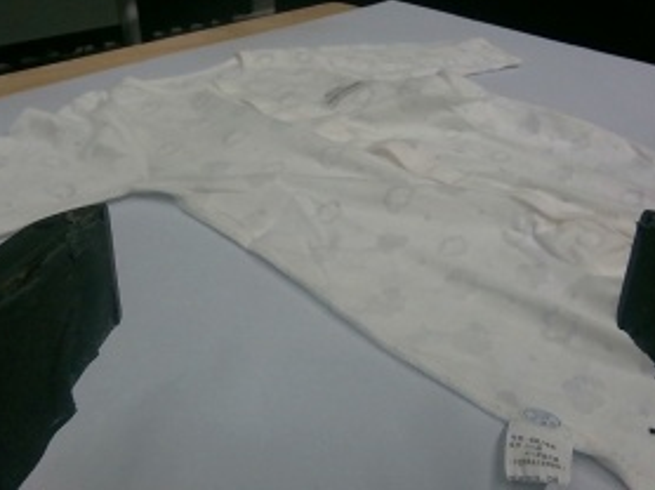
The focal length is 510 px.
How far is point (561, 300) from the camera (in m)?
0.24
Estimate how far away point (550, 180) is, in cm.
33.0
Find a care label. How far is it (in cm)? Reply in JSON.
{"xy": [540, 439], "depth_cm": 17.9}
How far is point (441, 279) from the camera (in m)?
0.24
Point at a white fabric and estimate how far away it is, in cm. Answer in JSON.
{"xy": [437, 201], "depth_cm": 29.7}
